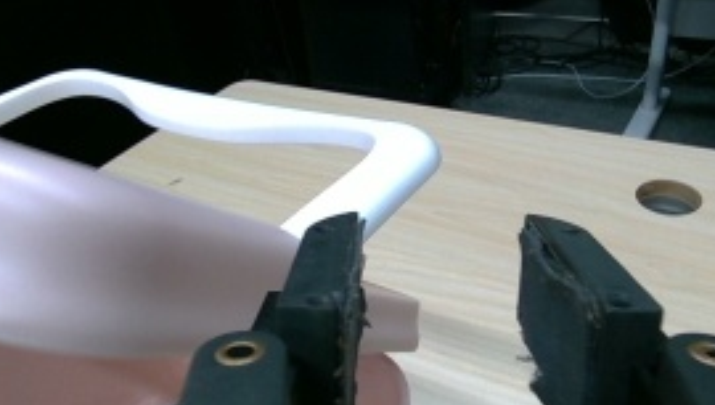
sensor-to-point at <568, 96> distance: 1.89 m
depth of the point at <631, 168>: 0.49 m
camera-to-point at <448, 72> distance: 1.97 m
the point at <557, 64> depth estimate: 2.08 m
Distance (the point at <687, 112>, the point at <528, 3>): 0.82 m
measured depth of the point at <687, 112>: 1.68 m
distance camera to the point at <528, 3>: 2.24 m
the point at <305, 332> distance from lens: 0.07 m
